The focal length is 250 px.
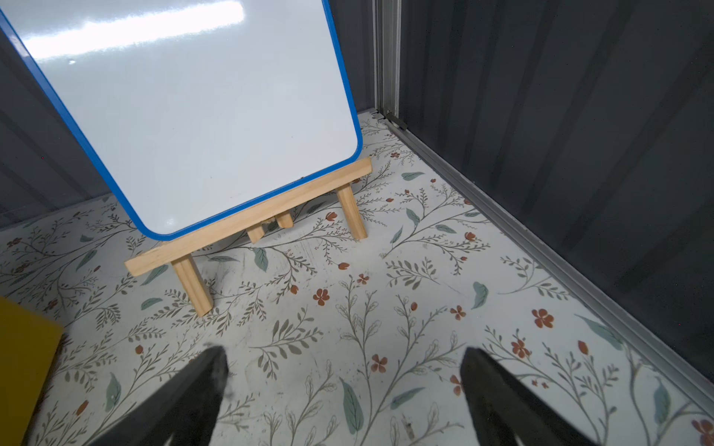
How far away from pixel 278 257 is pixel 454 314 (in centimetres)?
19.8

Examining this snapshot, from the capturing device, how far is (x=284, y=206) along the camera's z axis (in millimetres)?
229

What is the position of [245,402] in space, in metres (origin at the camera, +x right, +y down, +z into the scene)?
(-0.082, 0.141, 0.206)

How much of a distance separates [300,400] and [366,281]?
115 mm

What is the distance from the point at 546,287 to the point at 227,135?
0.322 m

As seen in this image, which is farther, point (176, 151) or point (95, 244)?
point (95, 244)

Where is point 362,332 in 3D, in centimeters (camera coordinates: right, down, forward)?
(1.5, 9.9, 23.2)

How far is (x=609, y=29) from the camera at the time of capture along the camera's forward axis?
0.641 feet

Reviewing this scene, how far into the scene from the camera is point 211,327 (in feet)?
0.826

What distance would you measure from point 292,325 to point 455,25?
0.398 m

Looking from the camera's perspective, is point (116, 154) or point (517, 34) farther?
point (517, 34)

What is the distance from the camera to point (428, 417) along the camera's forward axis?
0.187 meters

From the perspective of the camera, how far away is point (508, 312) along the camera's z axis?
232 millimetres

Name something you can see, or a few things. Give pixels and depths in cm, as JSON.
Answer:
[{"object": "whiteboard", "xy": [193, 115], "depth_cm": 19.4}]

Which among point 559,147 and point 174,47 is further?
point 559,147

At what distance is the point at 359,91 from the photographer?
50.8cm

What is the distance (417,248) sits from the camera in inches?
11.31

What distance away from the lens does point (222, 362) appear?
0.095 m
